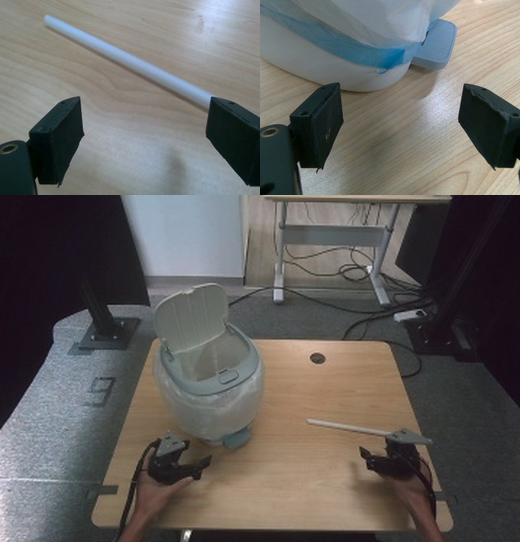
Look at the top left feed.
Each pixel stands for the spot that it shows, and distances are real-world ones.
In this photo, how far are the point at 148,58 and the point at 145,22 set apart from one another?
0.063m

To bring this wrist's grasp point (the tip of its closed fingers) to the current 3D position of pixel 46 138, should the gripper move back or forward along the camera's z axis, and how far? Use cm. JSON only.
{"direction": "back", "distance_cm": 4.9}

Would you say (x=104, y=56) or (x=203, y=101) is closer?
(x=203, y=101)

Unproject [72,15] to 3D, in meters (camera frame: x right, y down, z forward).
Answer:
(-0.072, -0.104, 0.220)

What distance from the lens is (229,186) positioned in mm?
119

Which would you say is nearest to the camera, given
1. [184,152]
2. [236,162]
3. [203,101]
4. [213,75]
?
[236,162]

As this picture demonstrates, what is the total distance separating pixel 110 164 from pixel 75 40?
0.138 m

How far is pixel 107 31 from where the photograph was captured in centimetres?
20.5

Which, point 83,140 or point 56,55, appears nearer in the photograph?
point 83,140

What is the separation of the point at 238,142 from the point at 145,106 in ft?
0.274

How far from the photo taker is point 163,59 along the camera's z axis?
182 millimetres

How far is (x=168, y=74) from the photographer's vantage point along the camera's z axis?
0.168 meters

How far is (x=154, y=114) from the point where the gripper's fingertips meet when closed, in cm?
3.8

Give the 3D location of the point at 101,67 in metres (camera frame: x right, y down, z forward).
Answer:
(-0.028, -0.029, 0.173)

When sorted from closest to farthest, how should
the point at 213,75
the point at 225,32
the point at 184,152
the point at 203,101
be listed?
the point at 184,152
the point at 203,101
the point at 213,75
the point at 225,32

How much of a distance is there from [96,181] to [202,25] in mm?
208

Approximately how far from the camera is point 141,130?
5.47 inches

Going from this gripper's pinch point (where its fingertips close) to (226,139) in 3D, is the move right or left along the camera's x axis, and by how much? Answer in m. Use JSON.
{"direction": "right", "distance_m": 0.037}

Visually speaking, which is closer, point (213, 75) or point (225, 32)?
point (213, 75)

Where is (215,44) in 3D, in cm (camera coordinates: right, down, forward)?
(9.7, -6.0, 19.9)

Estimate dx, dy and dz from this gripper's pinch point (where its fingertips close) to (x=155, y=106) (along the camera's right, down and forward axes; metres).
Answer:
(0.014, 0.001, 0.039)

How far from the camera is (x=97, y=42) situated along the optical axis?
0.615 feet

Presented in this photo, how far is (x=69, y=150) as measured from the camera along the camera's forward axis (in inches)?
3.14

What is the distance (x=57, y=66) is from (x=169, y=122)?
0.388 ft

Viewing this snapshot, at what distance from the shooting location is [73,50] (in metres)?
0.185

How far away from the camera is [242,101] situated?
157 millimetres
